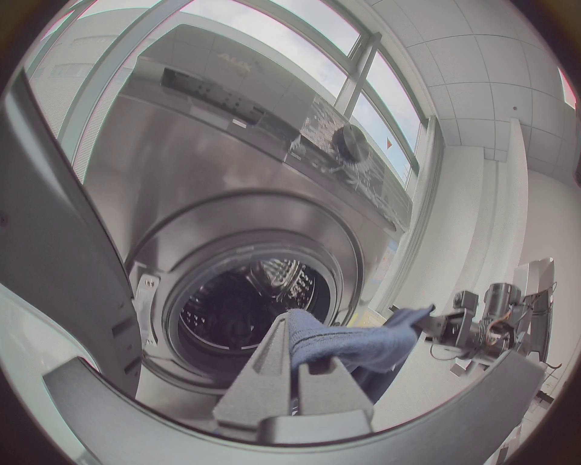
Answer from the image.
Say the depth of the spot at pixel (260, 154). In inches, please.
6.3 inches

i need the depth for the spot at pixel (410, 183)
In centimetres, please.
171.0 centimetres

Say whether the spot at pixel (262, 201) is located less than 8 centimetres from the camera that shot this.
No

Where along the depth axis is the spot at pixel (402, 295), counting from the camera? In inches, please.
75.6 inches

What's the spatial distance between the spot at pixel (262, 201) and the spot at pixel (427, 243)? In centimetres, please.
261.4 centimetres

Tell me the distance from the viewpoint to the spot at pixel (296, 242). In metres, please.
0.222 metres

